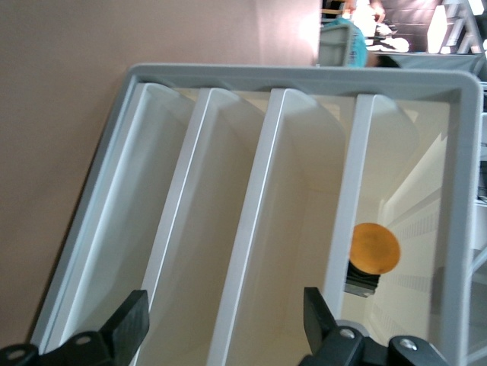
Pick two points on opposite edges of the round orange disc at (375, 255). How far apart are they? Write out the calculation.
True span ~ 3.7 cm
Opposite edges: (375, 223), (375, 274)
Apparent span = 274 - 223 = 51 px
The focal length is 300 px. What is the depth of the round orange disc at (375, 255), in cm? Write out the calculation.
Distance = focal length * true span / apparent span = 300 * 3.7 / 51 = 21.8 cm
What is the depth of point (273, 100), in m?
0.240
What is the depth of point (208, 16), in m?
0.404
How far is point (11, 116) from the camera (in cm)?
19.6
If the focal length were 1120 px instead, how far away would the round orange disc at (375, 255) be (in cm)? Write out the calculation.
Distance = focal length * true span / apparent span = 1120 * 3.7 / 51 = 81.3 cm
